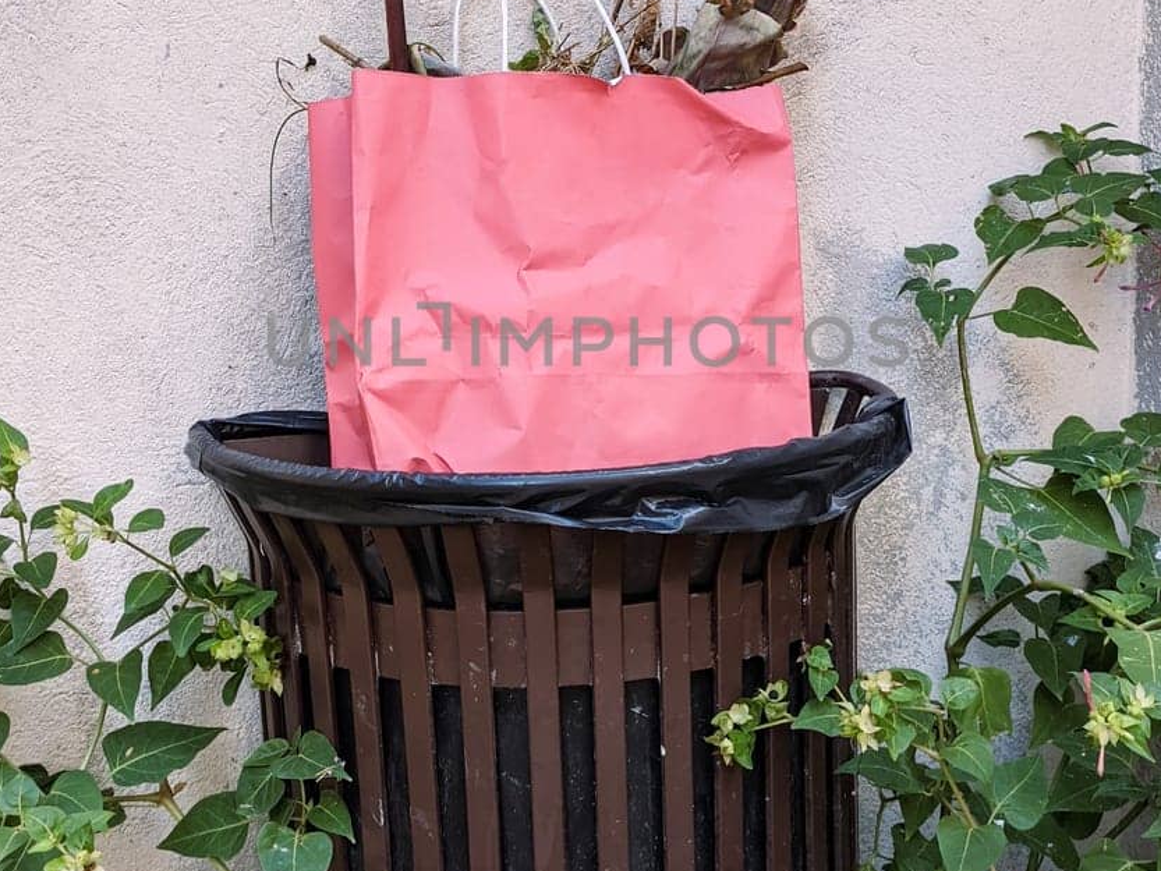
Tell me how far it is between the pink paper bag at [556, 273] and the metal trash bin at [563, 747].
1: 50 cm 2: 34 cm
2
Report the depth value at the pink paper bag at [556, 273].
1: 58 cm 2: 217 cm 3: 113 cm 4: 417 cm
3
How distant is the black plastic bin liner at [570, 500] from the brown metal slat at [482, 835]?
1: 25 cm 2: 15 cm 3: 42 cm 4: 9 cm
1
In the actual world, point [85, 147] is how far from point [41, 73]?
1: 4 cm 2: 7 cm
2
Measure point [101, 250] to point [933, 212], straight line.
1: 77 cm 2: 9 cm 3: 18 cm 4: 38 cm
1
